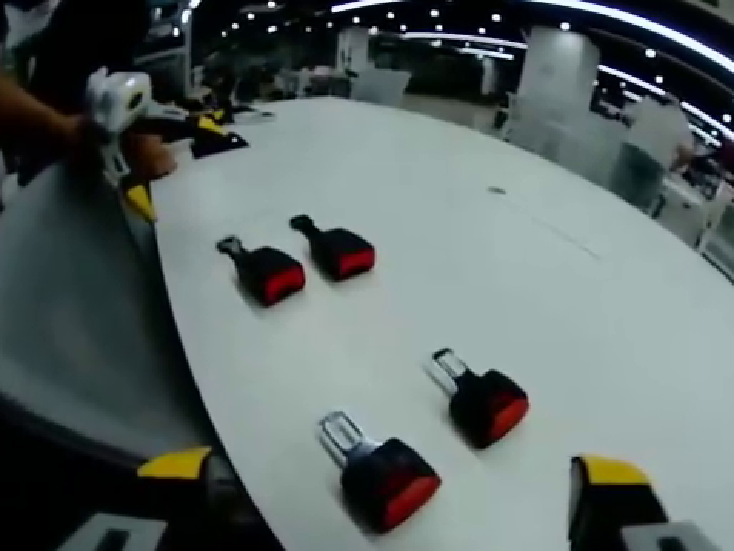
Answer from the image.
> Work out which of pixel x=470, y=477 and pixel x=331, y=339 is closer to the camera.
pixel x=470, y=477
> Work out which of pixel x=374, y=422 and pixel x=371, y=302 is closer to the camera.
pixel x=374, y=422
> Work out which of pixel x=242, y=125 and pixel x=394, y=410 is closer to the camera.
pixel x=394, y=410
> How distant is pixel x=242, y=125 from pixel x=331, y=339? Report lengths in centimeters.
107.2
